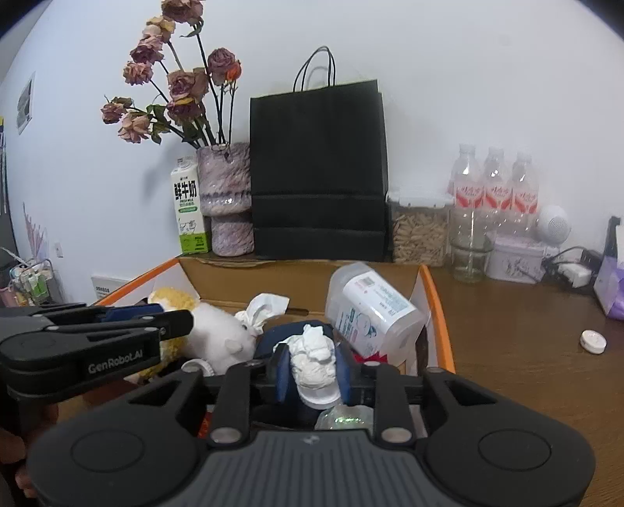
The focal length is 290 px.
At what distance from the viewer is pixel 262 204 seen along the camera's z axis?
54.0cm

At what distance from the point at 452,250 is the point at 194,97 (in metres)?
0.532

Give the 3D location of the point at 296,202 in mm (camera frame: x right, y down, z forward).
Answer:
(-29, -144, 517)

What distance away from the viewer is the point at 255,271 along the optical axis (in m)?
0.362

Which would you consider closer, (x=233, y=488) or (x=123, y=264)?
(x=233, y=488)

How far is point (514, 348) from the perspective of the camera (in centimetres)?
25.8

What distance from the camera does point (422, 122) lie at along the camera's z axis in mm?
481

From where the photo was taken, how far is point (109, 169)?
2.587 ft

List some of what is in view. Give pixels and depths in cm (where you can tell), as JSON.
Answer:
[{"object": "glass jar", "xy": [469, 249]}, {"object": "round white lid", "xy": [593, 341]}, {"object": "small white plaster figurine", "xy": [314, 362], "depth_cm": 14.1}, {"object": "box", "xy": [436, 300], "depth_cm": 22.6}, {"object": "tin", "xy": [515, 257], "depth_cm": 40.1}]

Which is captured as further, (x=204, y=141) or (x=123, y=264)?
(x=123, y=264)

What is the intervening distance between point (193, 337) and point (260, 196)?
36.9cm

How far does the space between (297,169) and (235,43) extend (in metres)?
0.414

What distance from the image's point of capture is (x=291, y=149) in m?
0.486

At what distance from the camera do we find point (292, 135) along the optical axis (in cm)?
47.4

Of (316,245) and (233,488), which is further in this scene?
(316,245)

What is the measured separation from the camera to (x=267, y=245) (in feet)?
1.857

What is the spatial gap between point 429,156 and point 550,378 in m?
0.458

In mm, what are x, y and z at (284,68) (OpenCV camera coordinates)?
(-61, -472, 514)
